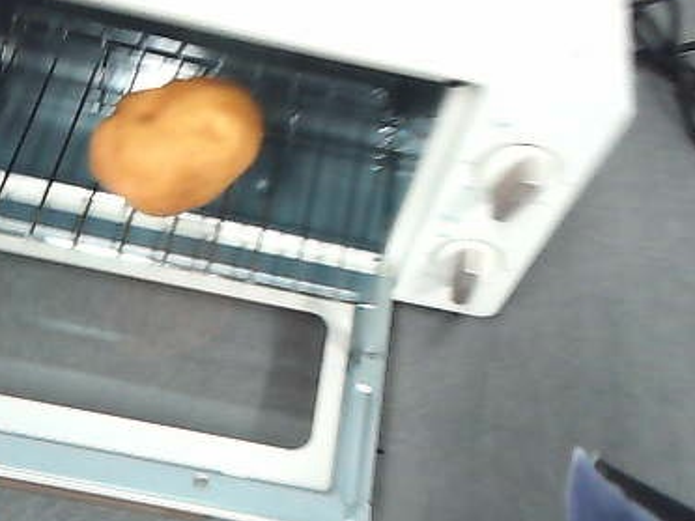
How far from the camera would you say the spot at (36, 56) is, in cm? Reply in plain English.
Roughly 52.7 cm from the viewpoint.
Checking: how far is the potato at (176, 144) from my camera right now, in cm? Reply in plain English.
Approximately 40.4 cm.
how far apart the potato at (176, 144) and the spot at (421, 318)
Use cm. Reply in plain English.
I get 20.4 cm.
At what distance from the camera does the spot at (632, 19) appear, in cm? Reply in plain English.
Its depth is about 68.7 cm.
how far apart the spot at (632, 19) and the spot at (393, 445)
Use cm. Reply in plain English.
Around 40.8 cm, point to point.
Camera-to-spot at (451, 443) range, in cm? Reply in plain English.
About 48.8 cm.
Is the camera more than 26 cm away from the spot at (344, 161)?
Yes.
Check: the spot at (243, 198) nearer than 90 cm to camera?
Yes.
